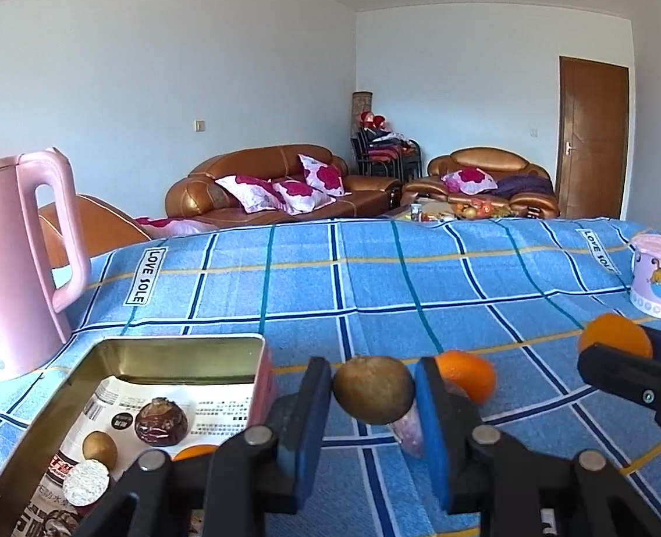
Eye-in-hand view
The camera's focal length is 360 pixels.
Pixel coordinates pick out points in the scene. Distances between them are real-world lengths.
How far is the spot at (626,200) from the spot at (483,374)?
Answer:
4458mm
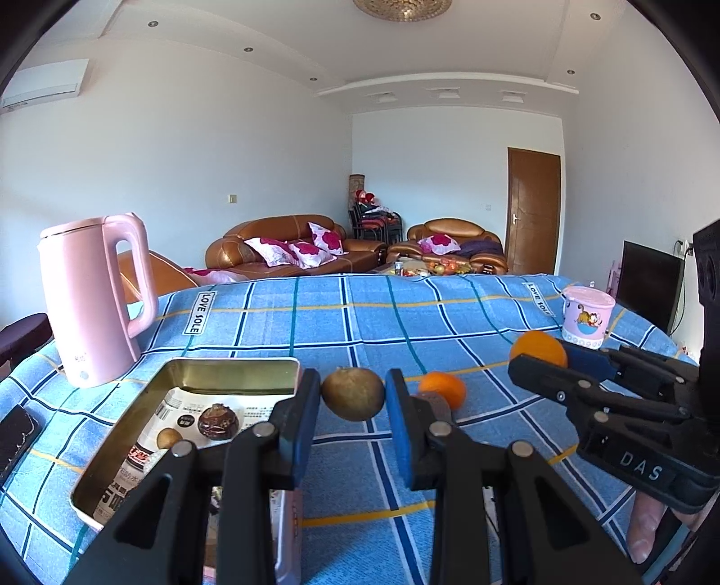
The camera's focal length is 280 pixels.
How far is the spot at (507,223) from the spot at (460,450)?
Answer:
4392mm
